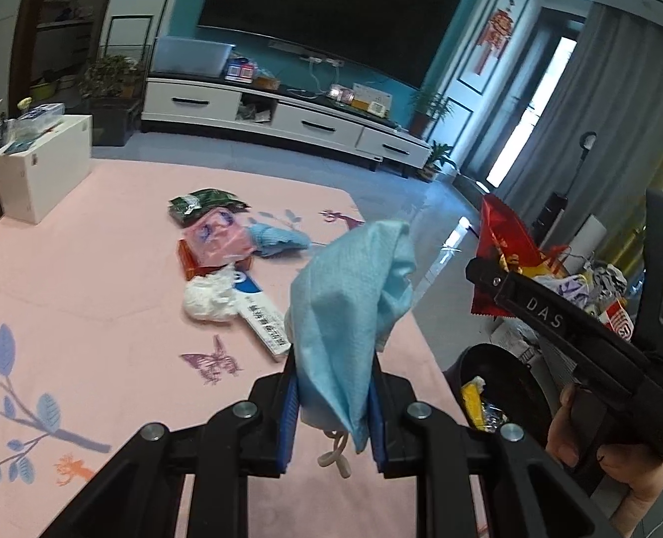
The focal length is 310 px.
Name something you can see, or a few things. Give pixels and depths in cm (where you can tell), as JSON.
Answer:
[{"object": "green wrapper", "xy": [204, 200], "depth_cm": 42.4}, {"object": "blue cloth", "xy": [276, 238], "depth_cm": 40.9}, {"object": "pink table", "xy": [95, 335], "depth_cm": 24.3}, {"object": "pink packet", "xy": [217, 238], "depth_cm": 32.0}, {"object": "white box", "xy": [43, 171]}, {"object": "white crumpled tissue", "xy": [209, 297], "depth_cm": 29.6}]

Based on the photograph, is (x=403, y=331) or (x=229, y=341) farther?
(x=403, y=331)

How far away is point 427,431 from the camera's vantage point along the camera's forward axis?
6.8 centimetres

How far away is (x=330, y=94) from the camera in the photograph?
1.89m

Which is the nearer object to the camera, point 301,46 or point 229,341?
point 229,341

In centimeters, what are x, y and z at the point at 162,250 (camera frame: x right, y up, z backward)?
(-22.6, 2.7, -36.5)

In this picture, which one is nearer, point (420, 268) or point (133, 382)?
point (133, 382)

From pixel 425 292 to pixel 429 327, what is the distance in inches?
7.78

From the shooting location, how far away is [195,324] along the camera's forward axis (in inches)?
12.04

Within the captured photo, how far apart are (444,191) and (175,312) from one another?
2588mm

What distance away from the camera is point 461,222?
2.09 m

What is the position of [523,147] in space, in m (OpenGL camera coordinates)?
(1.480, 0.953, -1.890)

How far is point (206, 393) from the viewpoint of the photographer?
0.26 meters

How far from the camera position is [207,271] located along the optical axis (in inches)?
13.37

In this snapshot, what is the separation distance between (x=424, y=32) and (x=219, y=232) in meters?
2.31

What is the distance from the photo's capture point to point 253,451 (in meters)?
0.07

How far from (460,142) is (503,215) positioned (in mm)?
2772

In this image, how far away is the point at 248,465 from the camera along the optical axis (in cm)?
6.2
